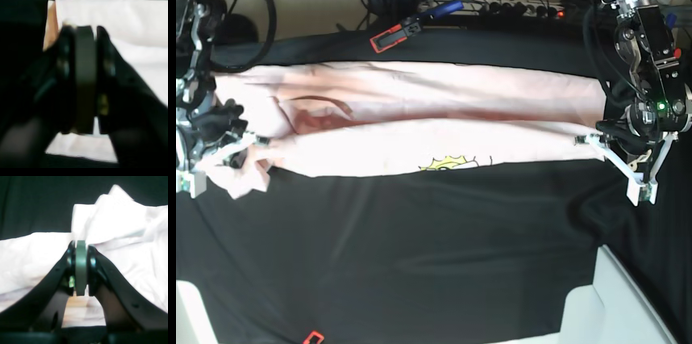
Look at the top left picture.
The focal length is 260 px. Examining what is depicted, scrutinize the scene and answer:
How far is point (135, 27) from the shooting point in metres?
0.23

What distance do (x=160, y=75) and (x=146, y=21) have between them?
1.96 inches

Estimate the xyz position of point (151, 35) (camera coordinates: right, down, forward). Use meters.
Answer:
(0.061, -0.044, 0.228)

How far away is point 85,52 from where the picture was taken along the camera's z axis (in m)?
0.10

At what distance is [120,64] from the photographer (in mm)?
91

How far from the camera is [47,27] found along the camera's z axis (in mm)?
239

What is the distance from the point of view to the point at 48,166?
271 millimetres

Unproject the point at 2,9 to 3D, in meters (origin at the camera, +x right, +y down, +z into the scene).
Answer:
(-0.079, -0.072, 0.241)

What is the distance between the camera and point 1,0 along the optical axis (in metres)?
0.24

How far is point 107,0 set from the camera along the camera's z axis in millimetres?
228

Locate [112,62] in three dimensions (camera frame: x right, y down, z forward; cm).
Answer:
(1.0, -0.8, 9.2)

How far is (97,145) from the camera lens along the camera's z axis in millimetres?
257

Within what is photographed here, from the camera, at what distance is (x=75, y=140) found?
26.0cm

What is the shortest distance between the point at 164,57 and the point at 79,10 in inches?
3.47

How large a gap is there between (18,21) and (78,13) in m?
0.06
